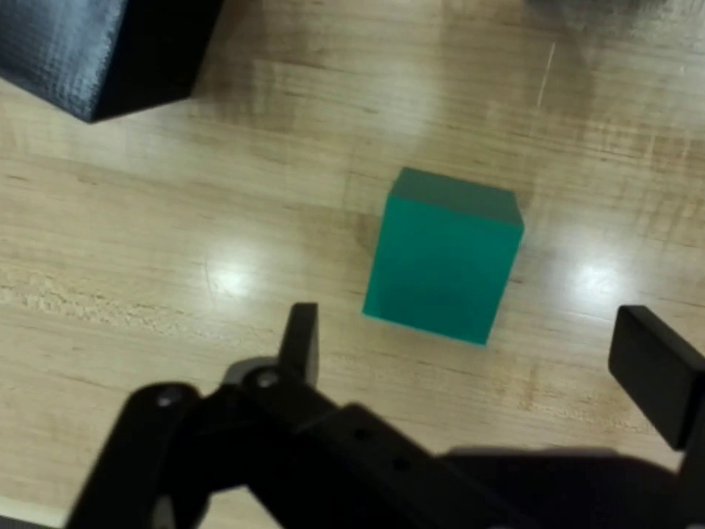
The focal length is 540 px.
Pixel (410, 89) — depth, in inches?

approximately 7.9 in

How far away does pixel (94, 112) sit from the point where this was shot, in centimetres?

approximately 15.0 cm

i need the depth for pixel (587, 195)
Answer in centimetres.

approximately 20.5 cm

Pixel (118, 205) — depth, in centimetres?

approximately 23.7 cm

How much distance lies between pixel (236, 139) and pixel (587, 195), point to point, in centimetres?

approximately 14.0 cm

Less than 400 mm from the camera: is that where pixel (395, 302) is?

yes

